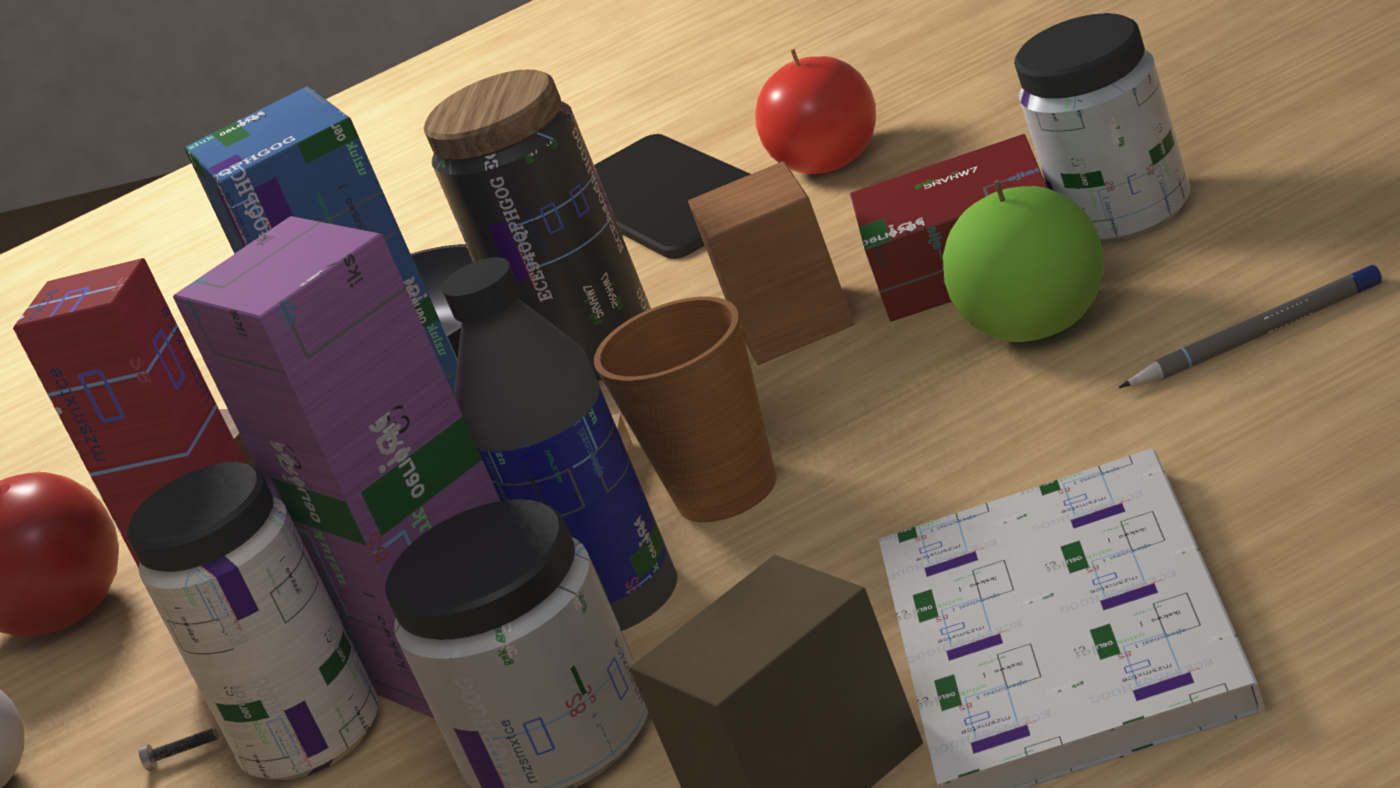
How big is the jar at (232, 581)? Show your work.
Physical span ≈ 13.8 cm
Edge pixels: (180, 476), (325, 767)
Span in pixels = √((325 - 180)² + (767 - 476)²) = 325 px
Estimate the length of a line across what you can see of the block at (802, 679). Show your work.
Physical span ≈ 9.1 cm
Edge pixels: (661, 740), (885, 644)
Span in pixels = √((885 - 661)² + (740 - 644)²) = 244 px
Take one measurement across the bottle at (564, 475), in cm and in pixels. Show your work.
Physical span ≈ 17.3 cm
Edge pixels: (470, 263), (631, 626)
Span in pixels = √((631 - 470)² + (626 - 263)²) = 397 px
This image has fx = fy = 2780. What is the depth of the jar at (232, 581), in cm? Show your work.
Distance from the camera = focal length × physical span / span in pixels = 2780 × 13.8 / 325 = 118.0 cm
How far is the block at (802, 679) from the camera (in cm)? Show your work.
Distance from the camera = focal length × physical span / span in pixels = 2780 × 9.1 / 244 = 103.7 cm
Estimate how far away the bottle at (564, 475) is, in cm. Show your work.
Distance from the camera = focal length × physical span / span in pixels = 2780 × 17.3 / 397 = 121.1 cm
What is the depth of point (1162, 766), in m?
0.999
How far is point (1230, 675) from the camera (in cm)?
100.8
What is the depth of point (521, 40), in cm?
188.7
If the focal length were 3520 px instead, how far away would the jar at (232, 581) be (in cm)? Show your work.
Distance from the camera = focal length × physical span / span in pixels = 3520 × 13.8 / 325 = 149.5 cm
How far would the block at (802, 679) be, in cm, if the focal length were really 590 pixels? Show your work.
Distance from the camera = focal length × physical span / span in pixels = 590 × 9.1 / 244 = 22.0 cm
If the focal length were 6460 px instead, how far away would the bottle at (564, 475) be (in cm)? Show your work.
Distance from the camera = focal length × physical span / span in pixels = 6460 × 17.3 / 397 = 281.5 cm
